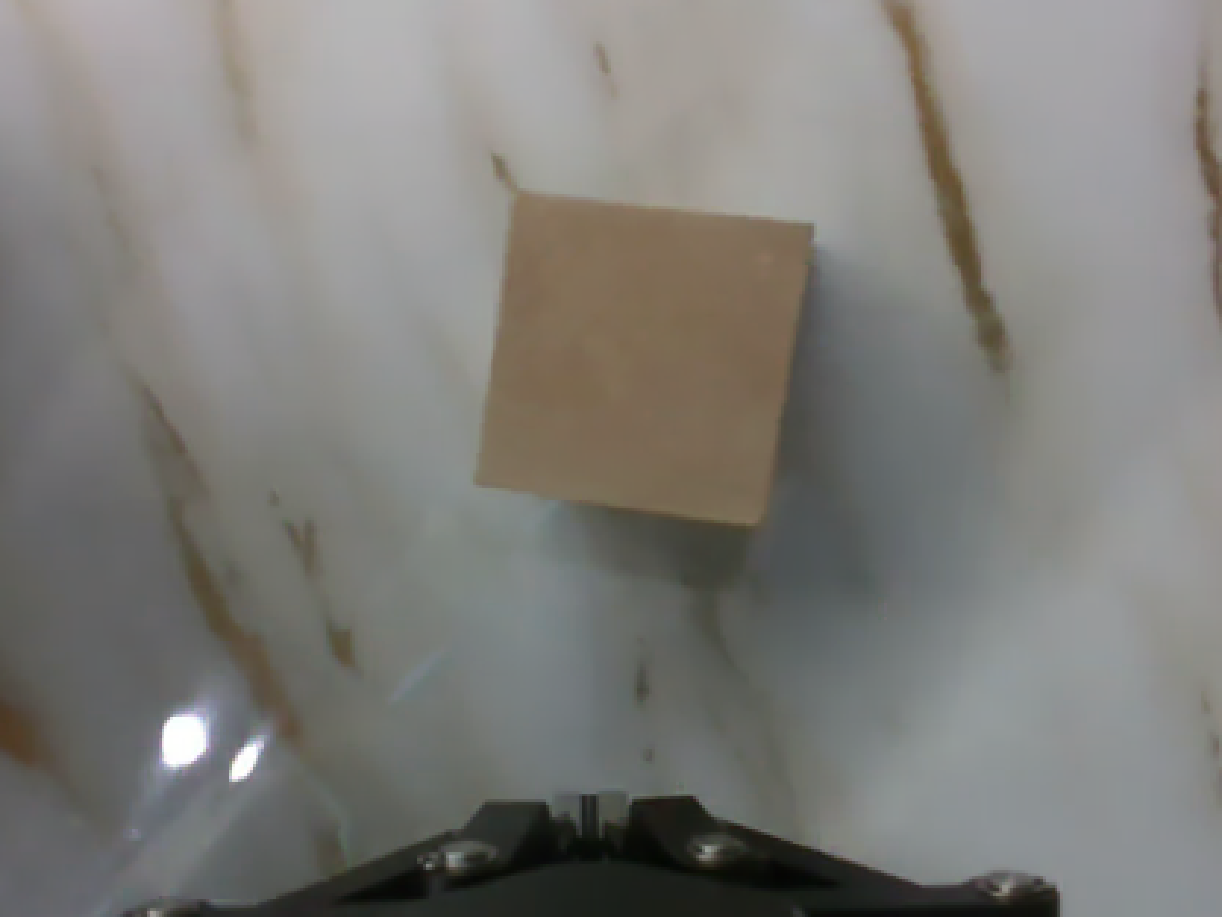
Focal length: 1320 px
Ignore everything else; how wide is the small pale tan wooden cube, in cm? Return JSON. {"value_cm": 6}
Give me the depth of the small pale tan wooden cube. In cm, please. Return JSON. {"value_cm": 25}
